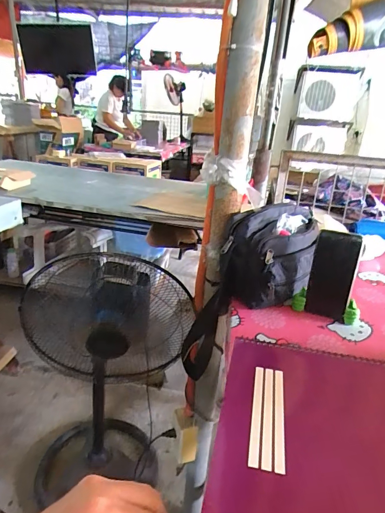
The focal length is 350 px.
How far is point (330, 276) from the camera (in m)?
0.640
